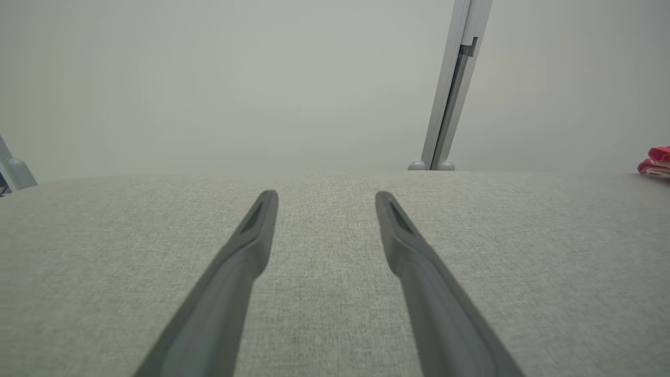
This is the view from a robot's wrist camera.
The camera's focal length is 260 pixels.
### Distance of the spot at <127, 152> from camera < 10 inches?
No

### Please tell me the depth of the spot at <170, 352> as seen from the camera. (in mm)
About 49 millimetres.

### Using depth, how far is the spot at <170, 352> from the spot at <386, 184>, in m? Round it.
It's about 0.24 metres.

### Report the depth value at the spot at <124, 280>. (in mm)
156 millimetres or so.

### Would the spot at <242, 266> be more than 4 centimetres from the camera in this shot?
Yes

